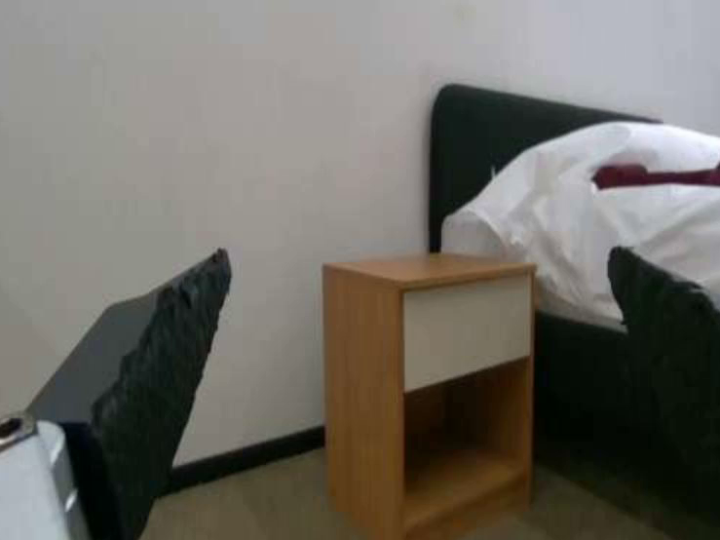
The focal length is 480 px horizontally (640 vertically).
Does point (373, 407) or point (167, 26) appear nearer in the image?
point (373, 407)

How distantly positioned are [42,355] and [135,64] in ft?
1.76

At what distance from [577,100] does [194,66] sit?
4.917 ft

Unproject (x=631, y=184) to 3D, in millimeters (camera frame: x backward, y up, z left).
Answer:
(-1107, 155, -660)

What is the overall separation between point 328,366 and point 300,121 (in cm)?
53.4

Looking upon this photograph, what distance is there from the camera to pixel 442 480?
3.550ft

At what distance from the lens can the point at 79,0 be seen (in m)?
1.07

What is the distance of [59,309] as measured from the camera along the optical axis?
42.78 inches

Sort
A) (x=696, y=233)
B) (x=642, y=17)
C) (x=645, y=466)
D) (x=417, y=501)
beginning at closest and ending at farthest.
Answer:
(x=696, y=233), (x=417, y=501), (x=645, y=466), (x=642, y=17)

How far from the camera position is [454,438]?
127.3cm

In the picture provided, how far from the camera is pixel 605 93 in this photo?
6.529 feet

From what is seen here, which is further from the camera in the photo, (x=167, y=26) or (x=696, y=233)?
(x=167, y=26)

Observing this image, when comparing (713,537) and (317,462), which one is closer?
(713,537)

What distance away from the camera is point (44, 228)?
3.495ft

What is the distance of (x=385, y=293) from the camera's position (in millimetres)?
927

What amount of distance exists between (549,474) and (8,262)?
132.9cm

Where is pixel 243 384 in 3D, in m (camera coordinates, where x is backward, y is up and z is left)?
(-1.307, -0.234, 0.315)

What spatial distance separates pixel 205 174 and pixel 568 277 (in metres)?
0.91

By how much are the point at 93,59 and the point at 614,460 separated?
1506 millimetres

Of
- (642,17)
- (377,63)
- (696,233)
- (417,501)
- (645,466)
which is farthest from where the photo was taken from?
(642,17)

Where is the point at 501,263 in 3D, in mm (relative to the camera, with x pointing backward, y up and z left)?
(-1080, 11, -330)

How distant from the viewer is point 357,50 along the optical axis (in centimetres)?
140.4

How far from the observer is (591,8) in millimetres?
1904
